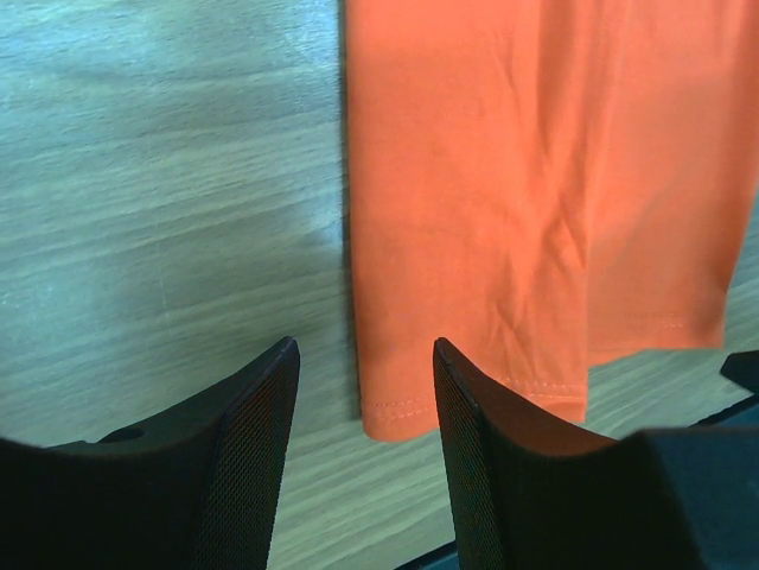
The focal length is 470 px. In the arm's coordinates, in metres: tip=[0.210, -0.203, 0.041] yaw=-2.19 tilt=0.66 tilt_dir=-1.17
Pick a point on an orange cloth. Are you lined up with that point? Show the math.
Orange cloth: at (554, 154)
Going straight down, the gripper lands at: (336, 317)
Offset right in the picture ≈ 0.090 m
Offset up in the picture ≈ 0.058 m
Picture right, in the arm's axes = (cos(yaw), sin(yaw)) = (cos(-2.19), sin(-2.19)) = (-0.580, -0.814)
Picture up, in the arm's axes = (-sin(yaw), cos(yaw)) = (0.814, -0.580)
Move = offset right × picture right + offset up × picture up = 0.090 × (-0.580, -0.814) + 0.058 × (0.814, -0.580) = (-0.005, -0.107) m
New position = tip + move = (0.210, -0.203) + (-0.005, -0.107) = (0.205, -0.310) m
Distance to move = √((-0.005)² + (-0.107)²) = 0.107 m
Lined up (within 0.02 m)? 0.107 ≥ 0.02, so no
